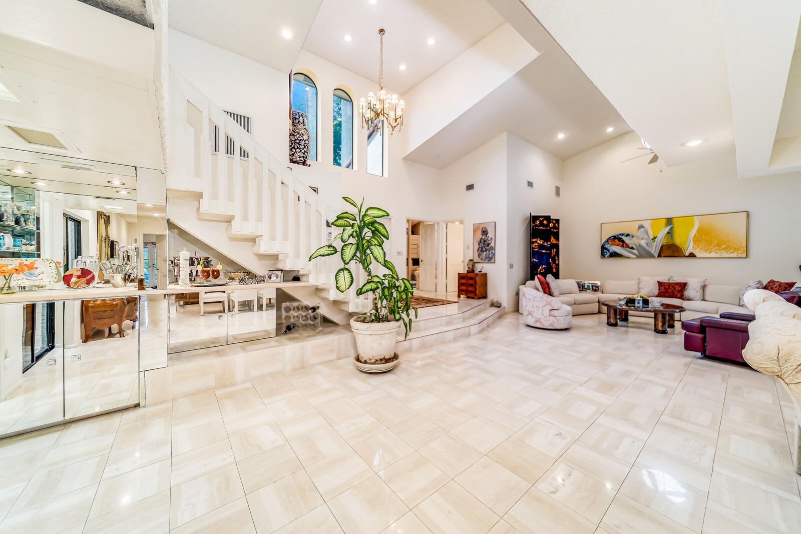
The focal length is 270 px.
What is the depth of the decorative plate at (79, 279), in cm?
248.0
